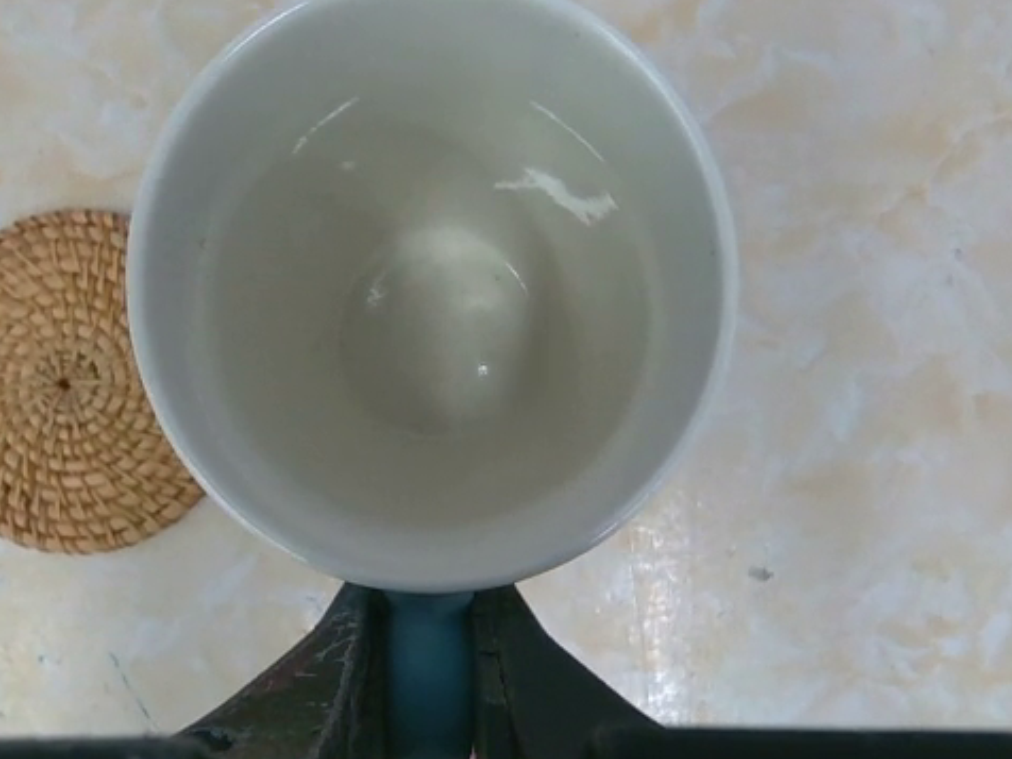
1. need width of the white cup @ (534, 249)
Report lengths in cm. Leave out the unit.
7.7
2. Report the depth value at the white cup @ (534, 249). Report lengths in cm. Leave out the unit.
14.1
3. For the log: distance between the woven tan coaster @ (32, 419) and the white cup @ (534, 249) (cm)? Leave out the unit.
18.9
